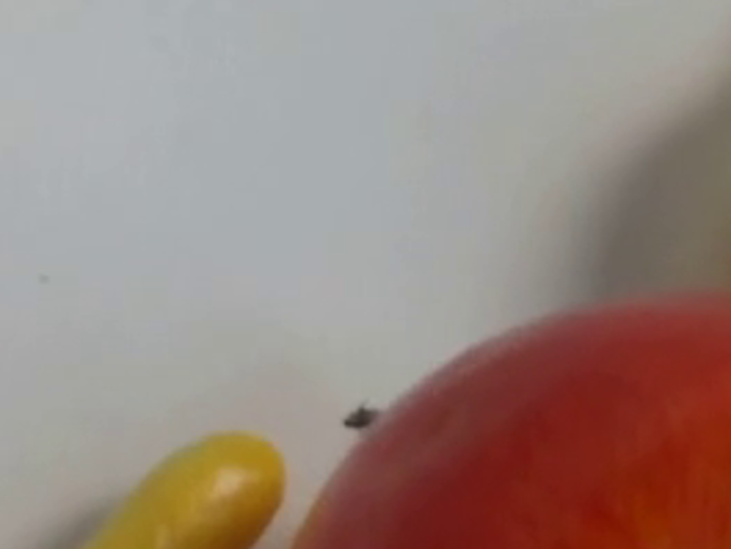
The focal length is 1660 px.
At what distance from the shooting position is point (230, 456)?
18.3cm

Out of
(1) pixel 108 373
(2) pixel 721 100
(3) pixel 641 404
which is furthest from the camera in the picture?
(2) pixel 721 100

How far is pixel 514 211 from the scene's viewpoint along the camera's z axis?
0.21 meters

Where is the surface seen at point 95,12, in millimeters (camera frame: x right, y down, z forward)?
(-35, -34, 221)

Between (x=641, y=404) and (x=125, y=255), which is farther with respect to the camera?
(x=125, y=255)

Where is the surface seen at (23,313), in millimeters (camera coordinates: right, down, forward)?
(-42, 5, 202)

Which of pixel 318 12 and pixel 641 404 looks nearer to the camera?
pixel 641 404

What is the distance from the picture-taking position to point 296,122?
21.7 cm

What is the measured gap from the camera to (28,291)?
0.20 meters

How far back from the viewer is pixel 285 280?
0.21 meters

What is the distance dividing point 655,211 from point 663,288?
0.01 metres

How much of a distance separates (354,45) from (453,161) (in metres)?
0.02

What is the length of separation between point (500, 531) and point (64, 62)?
0.11m

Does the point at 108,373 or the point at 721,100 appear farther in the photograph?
the point at 721,100

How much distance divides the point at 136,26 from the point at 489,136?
48mm

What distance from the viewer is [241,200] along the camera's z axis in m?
0.21

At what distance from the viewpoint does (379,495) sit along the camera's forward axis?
0.13m

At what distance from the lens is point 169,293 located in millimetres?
205

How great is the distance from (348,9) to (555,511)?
0.372 ft

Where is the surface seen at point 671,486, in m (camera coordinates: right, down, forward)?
(0.023, 0.016, 0.126)

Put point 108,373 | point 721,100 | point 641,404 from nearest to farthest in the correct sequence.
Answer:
point 641,404 < point 108,373 < point 721,100

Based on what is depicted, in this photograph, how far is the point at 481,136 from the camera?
21.8 cm

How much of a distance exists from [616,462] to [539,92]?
0.10 m
